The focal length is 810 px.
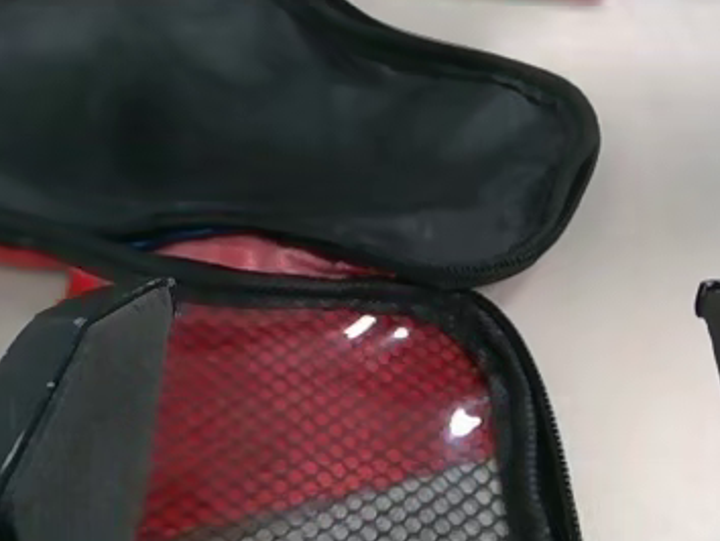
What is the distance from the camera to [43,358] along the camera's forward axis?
0.073 m

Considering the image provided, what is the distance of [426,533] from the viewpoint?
166 millimetres

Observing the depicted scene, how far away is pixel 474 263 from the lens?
0.699ft

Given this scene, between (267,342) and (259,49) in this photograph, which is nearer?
(267,342)

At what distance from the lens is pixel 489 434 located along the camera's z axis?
0.180 m

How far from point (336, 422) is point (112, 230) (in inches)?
3.68

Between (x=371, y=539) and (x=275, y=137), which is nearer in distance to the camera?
(x=371, y=539)

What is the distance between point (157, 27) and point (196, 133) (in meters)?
0.059

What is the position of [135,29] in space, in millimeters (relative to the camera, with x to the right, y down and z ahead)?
(-83, -90, 294)

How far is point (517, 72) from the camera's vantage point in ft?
0.862

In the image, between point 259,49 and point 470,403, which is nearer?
point 470,403

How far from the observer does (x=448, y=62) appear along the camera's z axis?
27.2cm

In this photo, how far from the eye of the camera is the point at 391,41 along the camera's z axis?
27.8cm

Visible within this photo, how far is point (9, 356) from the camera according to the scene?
0.075m

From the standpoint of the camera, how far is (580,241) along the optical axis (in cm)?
22.7

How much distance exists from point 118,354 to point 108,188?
0.585ft

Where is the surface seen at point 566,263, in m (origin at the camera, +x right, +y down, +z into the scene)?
(0.058, -0.002, 0.222)

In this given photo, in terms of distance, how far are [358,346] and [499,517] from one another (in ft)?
0.178

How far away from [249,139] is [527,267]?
102 mm

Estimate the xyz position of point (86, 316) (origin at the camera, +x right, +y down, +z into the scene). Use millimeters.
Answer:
(-28, 5, 81)

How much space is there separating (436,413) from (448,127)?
0.108 metres
